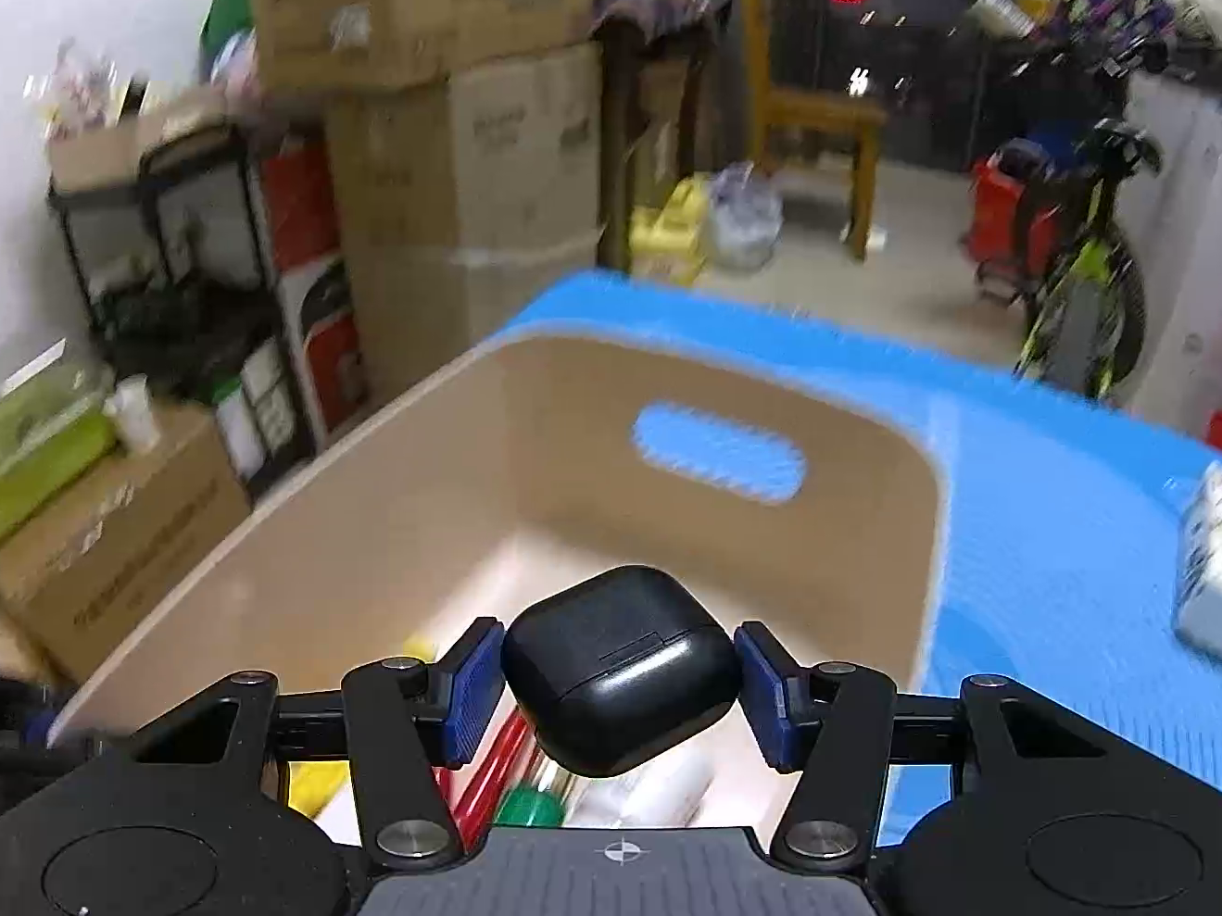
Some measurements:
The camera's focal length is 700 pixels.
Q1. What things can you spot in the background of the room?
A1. Cardboard boxes, a black shelf, a wooden chair, plastic bags, a bike

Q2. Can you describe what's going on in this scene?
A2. A two-fingered gripper is holding a small, glossy black case above an open beige container with a few colourful items inside. The container sits on a bright blue surface. Behind it is a cluttered room with cardboard boxes, a black shelf, a wooden chair and a bike with green parts.

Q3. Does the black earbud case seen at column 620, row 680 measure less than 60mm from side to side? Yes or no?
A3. yes

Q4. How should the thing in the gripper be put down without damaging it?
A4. Lower it gently, then open the fingers slowly

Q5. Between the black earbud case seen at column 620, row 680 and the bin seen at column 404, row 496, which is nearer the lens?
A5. That would be the black earbud case.

